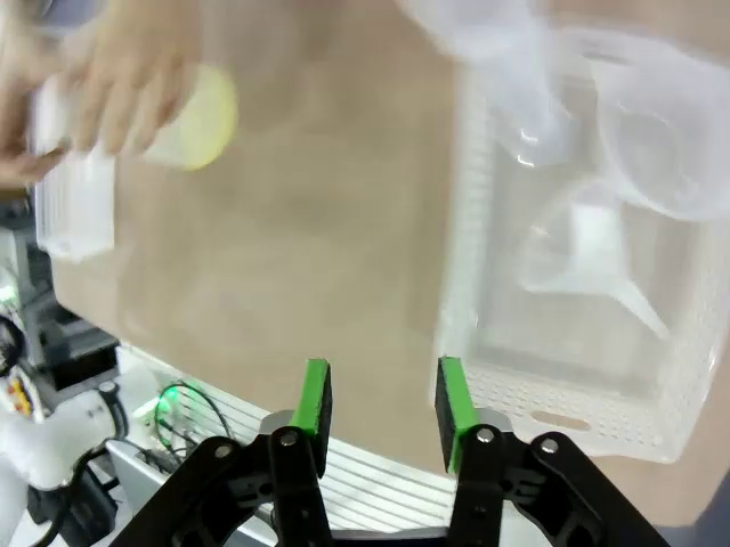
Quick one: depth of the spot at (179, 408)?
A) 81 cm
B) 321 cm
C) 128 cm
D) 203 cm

A) 81 cm

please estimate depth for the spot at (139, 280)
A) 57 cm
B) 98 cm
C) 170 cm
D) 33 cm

A) 57 cm

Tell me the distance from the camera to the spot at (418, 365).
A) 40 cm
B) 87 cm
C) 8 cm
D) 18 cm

A) 40 cm

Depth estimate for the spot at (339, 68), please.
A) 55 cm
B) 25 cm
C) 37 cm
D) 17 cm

C) 37 cm

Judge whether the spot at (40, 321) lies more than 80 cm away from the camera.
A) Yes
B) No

A) Yes

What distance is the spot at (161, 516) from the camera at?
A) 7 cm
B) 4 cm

A) 7 cm

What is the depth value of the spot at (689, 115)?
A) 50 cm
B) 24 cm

B) 24 cm

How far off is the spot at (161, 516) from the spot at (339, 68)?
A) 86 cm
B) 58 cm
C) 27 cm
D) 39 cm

D) 39 cm

